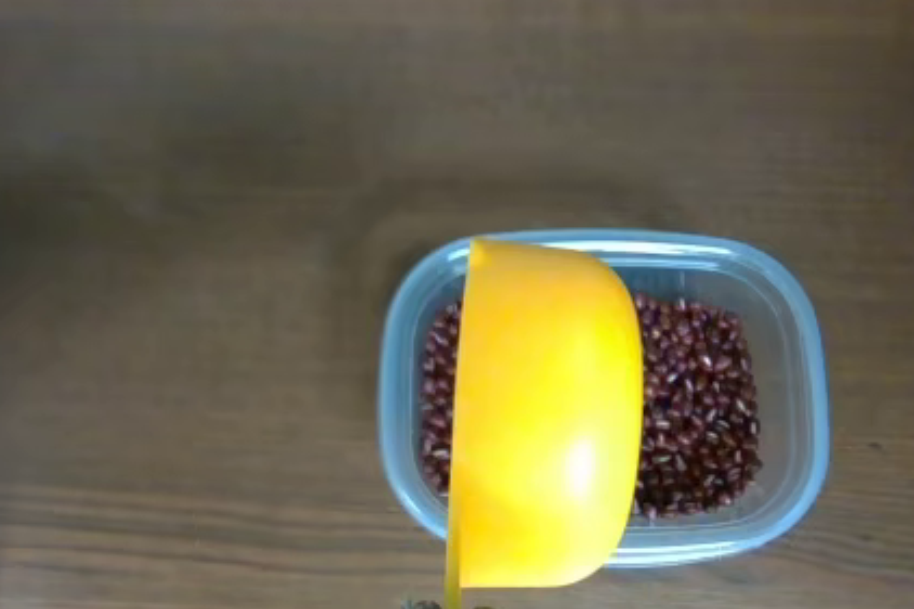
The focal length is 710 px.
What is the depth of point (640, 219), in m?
0.34
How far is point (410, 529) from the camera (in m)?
0.32
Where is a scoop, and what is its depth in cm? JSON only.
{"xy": [549, 358], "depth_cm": 9.6}
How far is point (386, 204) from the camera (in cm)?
34.3
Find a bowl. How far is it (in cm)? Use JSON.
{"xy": [717, 271], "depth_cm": 26.8}
